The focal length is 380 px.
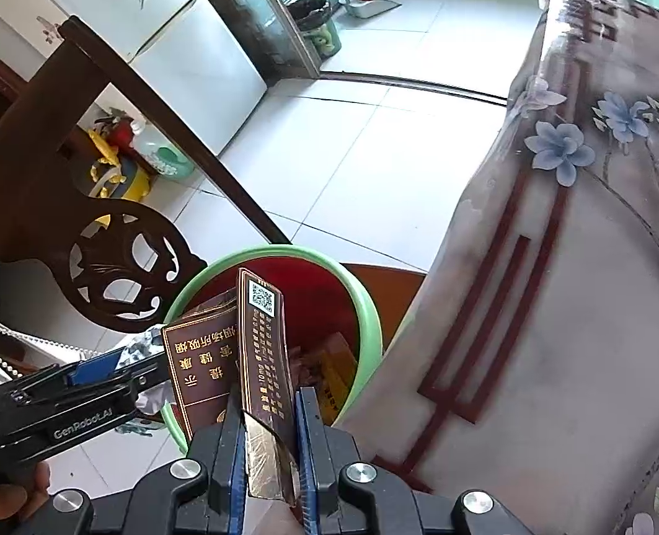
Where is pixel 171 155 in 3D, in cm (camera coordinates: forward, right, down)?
(154.6, -68.2, -50.9)

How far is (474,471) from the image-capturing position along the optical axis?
0.602 ft

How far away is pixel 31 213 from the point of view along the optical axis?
12.90 inches

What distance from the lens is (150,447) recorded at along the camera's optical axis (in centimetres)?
108.0

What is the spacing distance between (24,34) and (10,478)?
5.986 feet

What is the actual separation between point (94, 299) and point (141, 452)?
96.4 cm

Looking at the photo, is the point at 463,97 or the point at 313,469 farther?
the point at 463,97

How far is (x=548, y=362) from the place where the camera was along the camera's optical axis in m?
0.197

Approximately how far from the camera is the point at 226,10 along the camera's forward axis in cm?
141.7

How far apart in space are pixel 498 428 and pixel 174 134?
46.0 cm

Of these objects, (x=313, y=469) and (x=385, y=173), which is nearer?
(x=313, y=469)

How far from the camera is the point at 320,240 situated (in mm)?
1225

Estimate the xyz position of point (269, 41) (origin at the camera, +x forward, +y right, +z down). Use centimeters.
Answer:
(155.5, -23.5, -106.2)

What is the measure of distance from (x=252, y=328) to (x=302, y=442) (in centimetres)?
4.6

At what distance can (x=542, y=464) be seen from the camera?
0.172 meters

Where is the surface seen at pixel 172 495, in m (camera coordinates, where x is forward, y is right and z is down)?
(0.062, -0.030, 0.046)

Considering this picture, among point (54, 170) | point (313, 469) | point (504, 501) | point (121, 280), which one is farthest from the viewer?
point (121, 280)

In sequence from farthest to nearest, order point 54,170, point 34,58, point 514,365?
point 34,58 > point 54,170 > point 514,365

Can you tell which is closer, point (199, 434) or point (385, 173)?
point (199, 434)

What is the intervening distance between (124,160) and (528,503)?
1.910 m

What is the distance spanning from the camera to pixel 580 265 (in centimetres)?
21.4

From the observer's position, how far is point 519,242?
23.5 centimetres

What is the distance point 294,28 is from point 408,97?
1.898 ft
